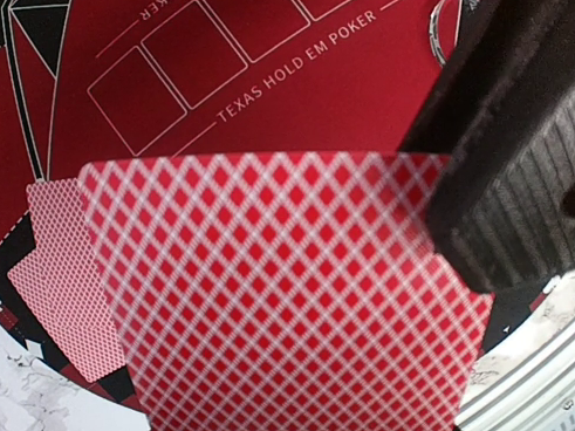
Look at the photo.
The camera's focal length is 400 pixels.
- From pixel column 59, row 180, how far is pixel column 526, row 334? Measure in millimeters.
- Best guess: 305 mm.
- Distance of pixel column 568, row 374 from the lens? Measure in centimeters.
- Pixel column 568, row 374 sits about 23.9 cm away.
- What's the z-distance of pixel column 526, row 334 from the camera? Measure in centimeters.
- The camera is 22.6 cm from pixel column 526, row 334.
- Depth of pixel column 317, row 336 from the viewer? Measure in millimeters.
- The depth is 63 mm.
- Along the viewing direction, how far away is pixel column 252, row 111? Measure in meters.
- Estimated at 0.188 m.
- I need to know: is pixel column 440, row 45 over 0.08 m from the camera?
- Yes.
